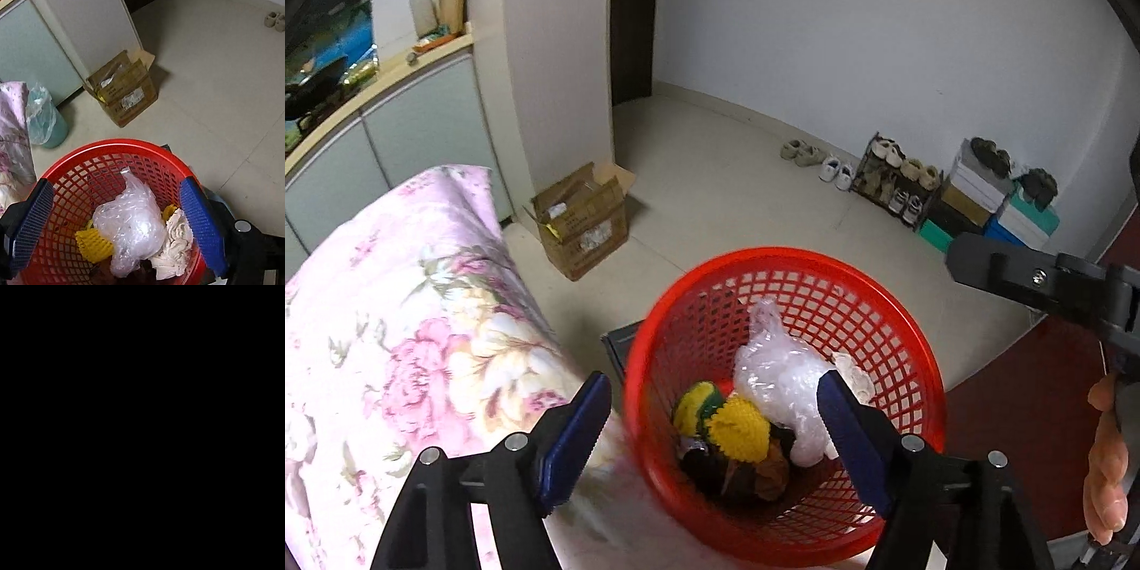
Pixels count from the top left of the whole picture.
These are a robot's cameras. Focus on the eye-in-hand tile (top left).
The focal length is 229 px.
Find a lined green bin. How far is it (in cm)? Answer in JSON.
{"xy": [45, 119], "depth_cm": 111.2}
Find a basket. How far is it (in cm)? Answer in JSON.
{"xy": [112, 143], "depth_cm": 25.2}
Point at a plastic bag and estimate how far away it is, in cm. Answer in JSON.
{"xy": [130, 226], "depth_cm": 23.6}
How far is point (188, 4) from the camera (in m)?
1.699
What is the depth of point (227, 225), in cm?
7.5
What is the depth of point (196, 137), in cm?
96.3
